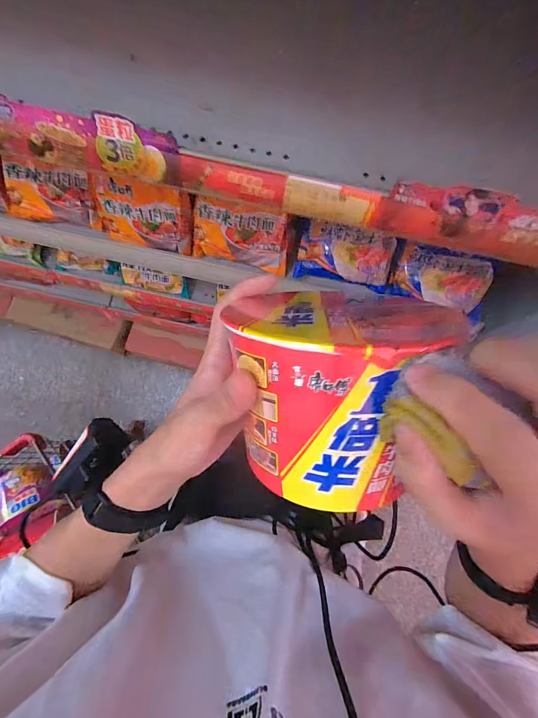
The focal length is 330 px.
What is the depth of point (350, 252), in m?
0.51
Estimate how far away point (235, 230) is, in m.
0.51
